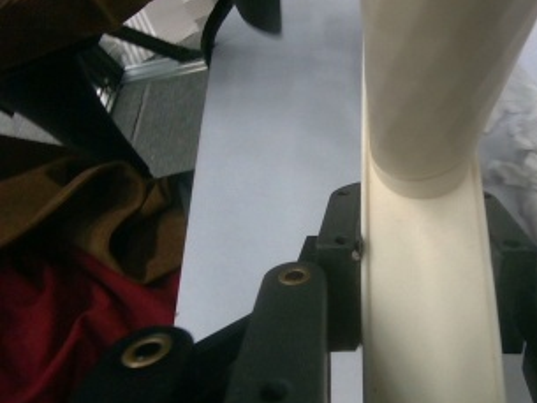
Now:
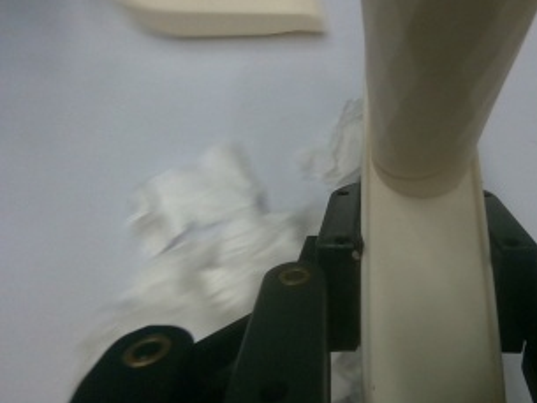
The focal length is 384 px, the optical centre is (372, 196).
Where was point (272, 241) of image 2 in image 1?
out of view
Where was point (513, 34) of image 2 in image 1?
on the gripper
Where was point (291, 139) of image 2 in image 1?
out of view
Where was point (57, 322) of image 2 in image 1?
hidden
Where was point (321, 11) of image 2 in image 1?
out of view
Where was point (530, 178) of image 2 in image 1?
out of view
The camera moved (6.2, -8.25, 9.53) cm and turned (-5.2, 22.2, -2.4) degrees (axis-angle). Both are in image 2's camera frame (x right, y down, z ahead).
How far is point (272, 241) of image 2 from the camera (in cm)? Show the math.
Same point in image 1: out of view, so can't triangulate
Depth by eye ~ 15.7 cm
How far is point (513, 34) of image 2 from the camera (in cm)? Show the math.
Same point in image 1: it moves with the camera, so can't triangulate
Depth by eye ~ 5.0 cm
